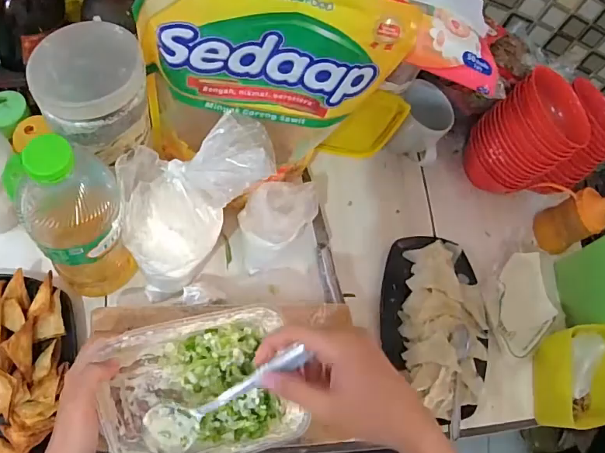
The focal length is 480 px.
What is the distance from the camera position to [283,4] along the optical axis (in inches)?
12.30

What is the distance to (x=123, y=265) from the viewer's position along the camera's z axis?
43.6 centimetres

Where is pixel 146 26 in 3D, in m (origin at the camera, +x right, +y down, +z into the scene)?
(-0.104, -0.155, 0.326)

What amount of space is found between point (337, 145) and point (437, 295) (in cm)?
21.5

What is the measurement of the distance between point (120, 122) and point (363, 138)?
1.017 feet

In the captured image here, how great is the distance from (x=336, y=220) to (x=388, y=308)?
11.9cm

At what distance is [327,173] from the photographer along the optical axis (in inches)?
23.36

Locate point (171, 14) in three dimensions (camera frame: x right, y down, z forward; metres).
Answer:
(-0.082, -0.155, 0.313)

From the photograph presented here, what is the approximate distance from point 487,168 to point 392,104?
0.170 metres

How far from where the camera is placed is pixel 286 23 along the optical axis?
32.7 cm

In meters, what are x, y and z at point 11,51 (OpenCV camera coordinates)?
(-0.278, -0.196, 0.404)

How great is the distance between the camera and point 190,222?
1.351ft

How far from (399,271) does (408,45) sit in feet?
0.923

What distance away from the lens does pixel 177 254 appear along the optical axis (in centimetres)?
41.6

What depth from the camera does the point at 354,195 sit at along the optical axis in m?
0.591

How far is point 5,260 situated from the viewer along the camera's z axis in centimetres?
44.3

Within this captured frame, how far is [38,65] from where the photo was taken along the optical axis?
30.7cm
